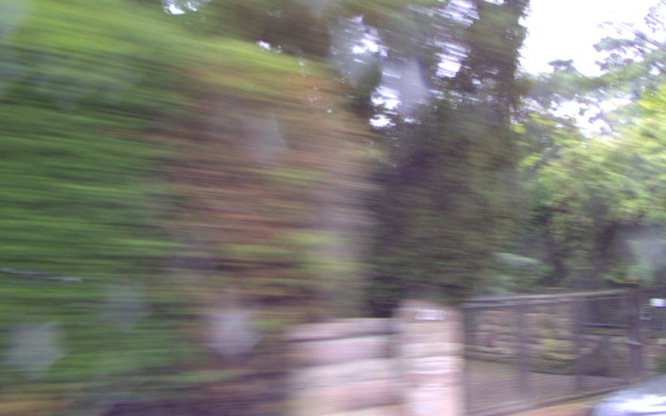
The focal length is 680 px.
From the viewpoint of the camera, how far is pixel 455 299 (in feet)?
27.0

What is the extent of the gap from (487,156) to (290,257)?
5080 mm

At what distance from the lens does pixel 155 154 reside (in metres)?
3.07

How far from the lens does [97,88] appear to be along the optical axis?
2883mm

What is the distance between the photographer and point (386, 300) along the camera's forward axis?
28.5 feet

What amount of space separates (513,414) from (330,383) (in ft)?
18.6

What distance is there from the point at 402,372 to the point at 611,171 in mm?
5677

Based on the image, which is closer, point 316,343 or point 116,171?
point 116,171

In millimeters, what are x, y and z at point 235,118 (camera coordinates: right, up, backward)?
(-491, 425, -3457)

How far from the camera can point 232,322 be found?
10.8 ft

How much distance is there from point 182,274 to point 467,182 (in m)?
5.09

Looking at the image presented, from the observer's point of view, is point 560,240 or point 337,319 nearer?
point 337,319

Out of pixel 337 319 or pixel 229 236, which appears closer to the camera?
pixel 229 236

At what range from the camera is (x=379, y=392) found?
153 inches

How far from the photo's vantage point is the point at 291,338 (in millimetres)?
3554

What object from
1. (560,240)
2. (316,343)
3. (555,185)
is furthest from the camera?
(560,240)

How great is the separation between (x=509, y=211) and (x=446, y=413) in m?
2.48

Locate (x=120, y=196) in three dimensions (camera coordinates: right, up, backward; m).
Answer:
(-0.91, 0.04, -2.89)

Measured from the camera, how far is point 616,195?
37.8ft

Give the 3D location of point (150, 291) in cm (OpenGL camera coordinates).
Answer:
(-82, -36, -301)

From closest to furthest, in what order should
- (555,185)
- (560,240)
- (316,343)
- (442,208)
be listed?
(316,343), (442,208), (555,185), (560,240)

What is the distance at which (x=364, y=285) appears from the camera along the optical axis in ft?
26.0

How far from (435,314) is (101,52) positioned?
607 cm
